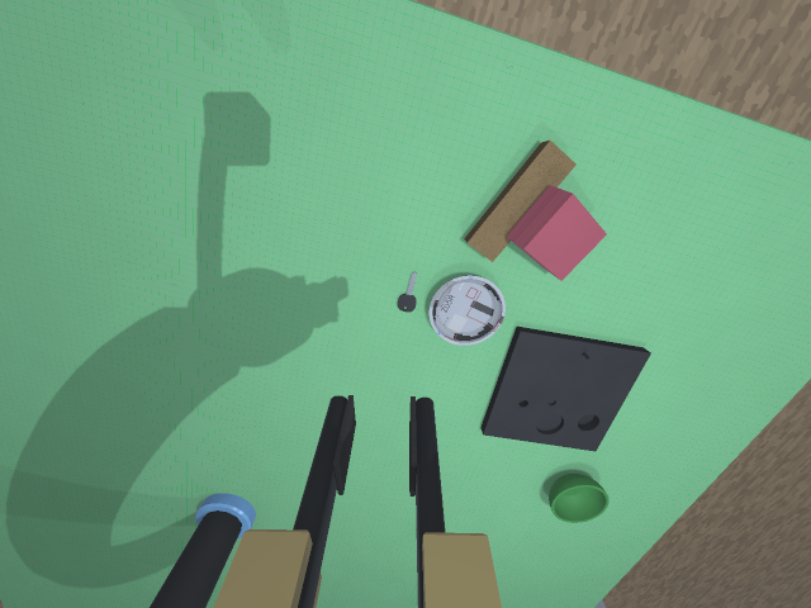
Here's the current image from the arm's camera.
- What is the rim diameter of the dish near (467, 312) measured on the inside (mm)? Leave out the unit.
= 81
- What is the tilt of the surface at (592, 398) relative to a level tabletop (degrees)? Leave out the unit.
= 0
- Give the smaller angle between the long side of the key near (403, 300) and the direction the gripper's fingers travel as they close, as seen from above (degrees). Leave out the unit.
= 77
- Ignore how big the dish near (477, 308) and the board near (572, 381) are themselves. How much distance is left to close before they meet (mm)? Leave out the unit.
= 27
